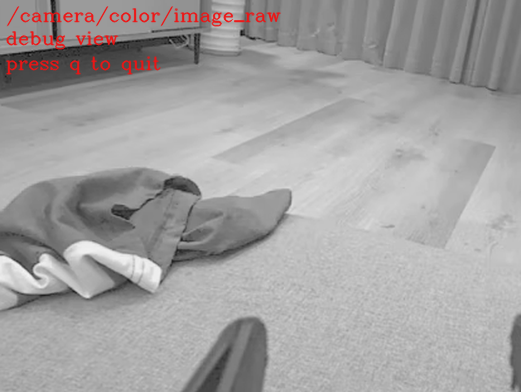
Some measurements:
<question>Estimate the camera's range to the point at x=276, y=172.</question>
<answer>177 cm</answer>
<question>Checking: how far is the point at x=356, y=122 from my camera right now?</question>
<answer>245 cm</answer>
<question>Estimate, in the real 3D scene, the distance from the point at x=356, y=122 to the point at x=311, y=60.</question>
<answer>133 cm</answer>
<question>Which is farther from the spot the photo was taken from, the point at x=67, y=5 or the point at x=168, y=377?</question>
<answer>the point at x=67, y=5</answer>
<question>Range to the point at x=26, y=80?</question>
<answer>248 cm</answer>
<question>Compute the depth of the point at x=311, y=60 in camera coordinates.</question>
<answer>368 cm</answer>
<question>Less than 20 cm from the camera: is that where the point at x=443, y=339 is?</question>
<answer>no</answer>
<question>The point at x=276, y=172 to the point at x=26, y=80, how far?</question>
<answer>117 cm</answer>
